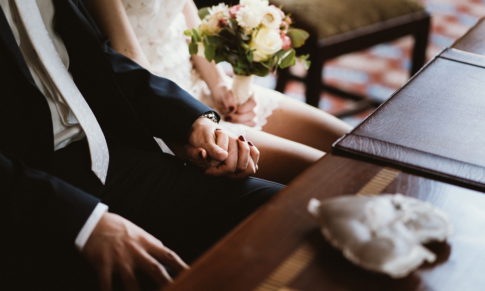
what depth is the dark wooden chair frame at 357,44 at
Estimated at 238.2 cm.
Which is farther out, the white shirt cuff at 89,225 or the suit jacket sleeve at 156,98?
Probably the suit jacket sleeve.
